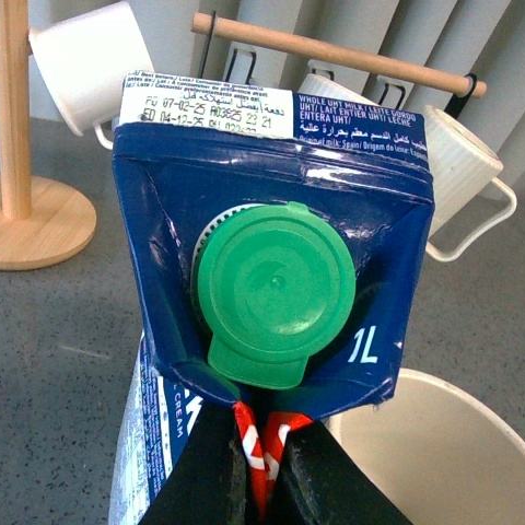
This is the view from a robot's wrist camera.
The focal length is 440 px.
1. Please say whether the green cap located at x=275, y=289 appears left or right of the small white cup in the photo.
Right
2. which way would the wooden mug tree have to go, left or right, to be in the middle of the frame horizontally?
Right
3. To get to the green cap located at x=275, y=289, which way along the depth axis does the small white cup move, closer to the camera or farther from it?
Closer
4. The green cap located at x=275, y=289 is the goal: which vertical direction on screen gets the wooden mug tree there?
Down
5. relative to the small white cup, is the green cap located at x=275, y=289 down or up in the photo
Down
